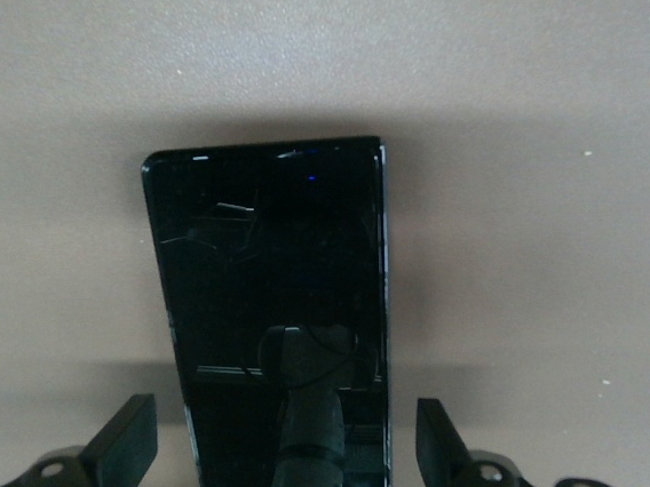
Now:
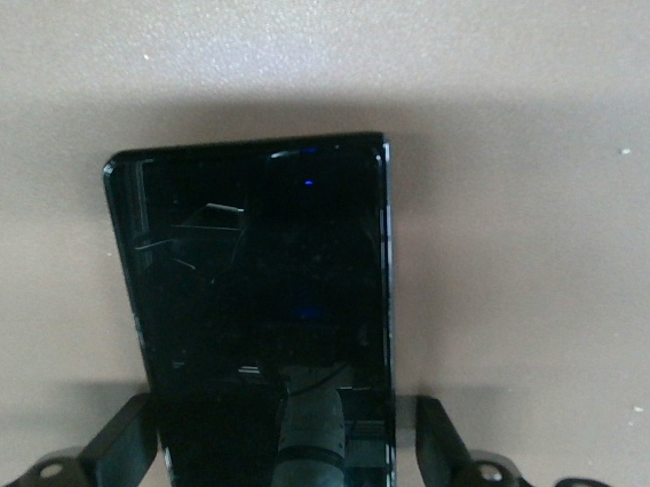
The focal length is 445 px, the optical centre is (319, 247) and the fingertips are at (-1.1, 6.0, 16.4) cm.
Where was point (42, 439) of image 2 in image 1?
[68, 418]
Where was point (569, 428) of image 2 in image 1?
[546, 401]
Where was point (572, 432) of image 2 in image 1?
[549, 405]
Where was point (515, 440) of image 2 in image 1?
[497, 412]
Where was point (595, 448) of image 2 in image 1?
[569, 419]
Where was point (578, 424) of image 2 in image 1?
[554, 397]
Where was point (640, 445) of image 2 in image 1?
[608, 415]
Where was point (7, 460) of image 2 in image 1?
[32, 439]
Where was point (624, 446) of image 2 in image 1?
[594, 416]
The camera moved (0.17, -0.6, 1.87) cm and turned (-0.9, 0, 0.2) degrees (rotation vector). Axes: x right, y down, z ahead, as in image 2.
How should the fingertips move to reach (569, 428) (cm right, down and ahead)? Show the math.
Match in image 1: (546, 401)
Lens distortion: small
With the camera's turn undone = (546, 401) rotated by (0.9, 0, -0.2) degrees = (545, 392)
Shift in y = 392 − 428 = -36 px
Pixels from centre = 392 − 247 = 145 px
Depth = (focal length × move down − pixels from centre × move ahead) / shift = (445 × (-0.6) − 145 × 1.87) / (-36) = (-267 − 271.15) / (-36) = -538.15 / (-36) = 14.9 cm
Right of the camera = (x − centre x) × depth / focal length = (569 − 319) × 14.9 / 445 = 8.4 cm
Down from the camera = (y − centre y) × depth / focal length = (428 − 247) × 14.9 / 445 = 6.1 cm
From the fingertips = (right, down, depth) − fingertips = (8.4, 6.1, 14.9) − (-1.1, 6.0, 16.4) = (9.5, 0.1, -1.5) cm
Would the fingertips close on that exact spot? no
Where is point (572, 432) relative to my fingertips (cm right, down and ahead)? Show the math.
Match in image 1: (549, 405)
Lens distortion: small
With the camera's turn undone = (549, 405) rotated by (0.9, 0, -0.2) degrees = (548, 396)
Shift in y = 396 − 432 = -36 px
Pixels from centre = 396 − 247 = 149 px
Depth = (focal length × move down − pixels from centre × move ahead) / shift = (445 × (-0.6) − 149 × 1.87) / (-36) = (-267 − 278.63) / (-36) = -545.63 / (-36) = 15.2 cm
Right of the camera ≈ 8.8 cm
Down from the camera ≈ 6.4 cm
From the fingertips = (right, down, depth) − fingertips = (8.8, 6.4, 15.2) − (-1.1, 6.0, 16.4) = (9.9, 0.4, -1.2) cm
Would the fingertips close on that exact spot? no
